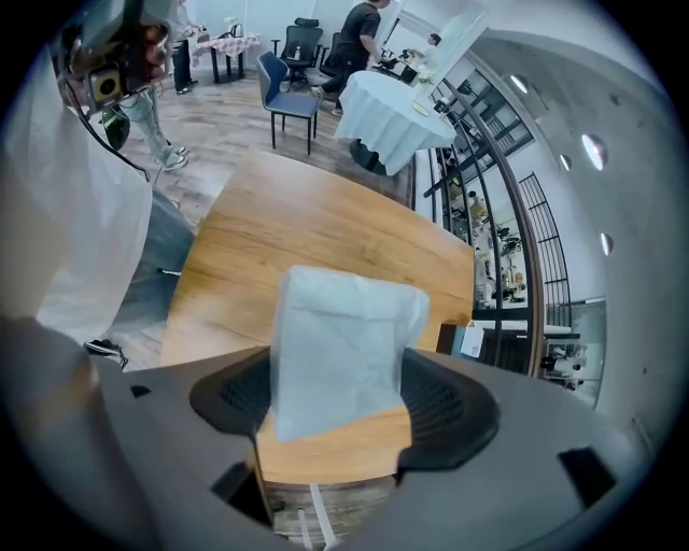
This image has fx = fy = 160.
(1) How much distance separates the camera from the spot at (406, 226) (mm)? Number only.
Solution: 549
(2) how much further back is the spot at (263, 214) compared to the spot at (297, 417)
Report lengths in mm. Number only.
Solution: 342
(3) need distance the spot at (297, 417) to the spot at (393, 139)
Report lengths in mm. Number only.
Solution: 1460
(4) Is it the spot at (393, 139) or the spot at (337, 409) that's farther from the camera?
Solution: spot at (393, 139)
